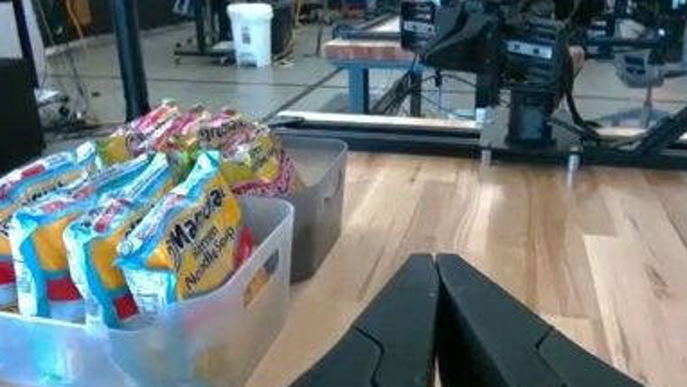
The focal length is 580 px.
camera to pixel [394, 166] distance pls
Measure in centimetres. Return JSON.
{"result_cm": 73.5}
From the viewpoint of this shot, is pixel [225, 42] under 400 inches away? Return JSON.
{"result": true}
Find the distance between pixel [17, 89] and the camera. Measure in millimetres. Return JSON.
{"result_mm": 3285}
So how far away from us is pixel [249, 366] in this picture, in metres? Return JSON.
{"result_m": 0.367}
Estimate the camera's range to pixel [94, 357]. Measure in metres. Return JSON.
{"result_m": 0.331}
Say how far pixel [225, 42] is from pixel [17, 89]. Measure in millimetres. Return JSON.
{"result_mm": 2498}
